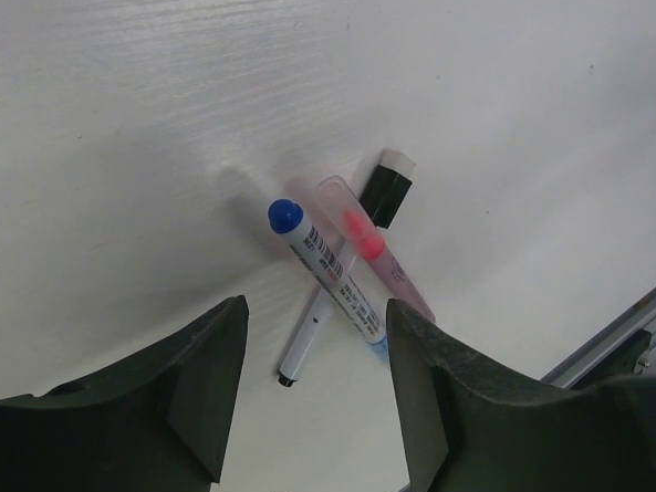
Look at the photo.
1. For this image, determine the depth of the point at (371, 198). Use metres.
About 0.178 metres.
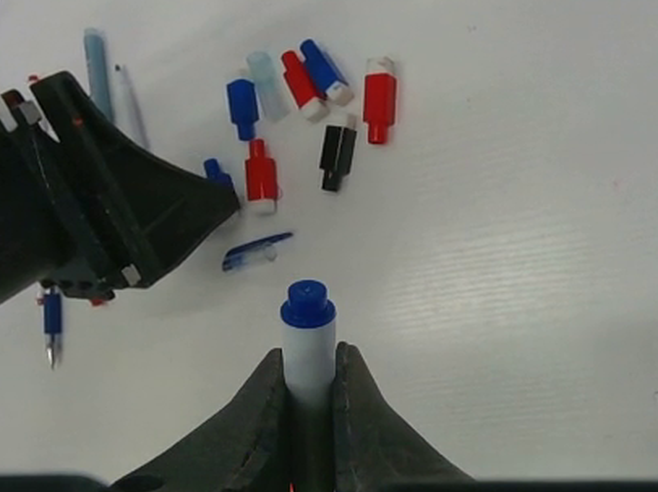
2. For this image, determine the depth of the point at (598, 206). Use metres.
About 0.271 metres.
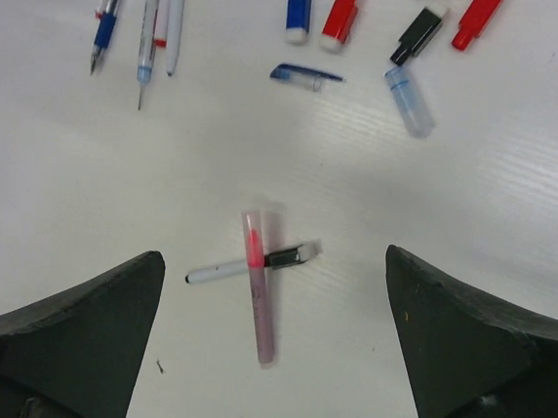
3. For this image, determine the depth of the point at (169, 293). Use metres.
About 0.323 metres.
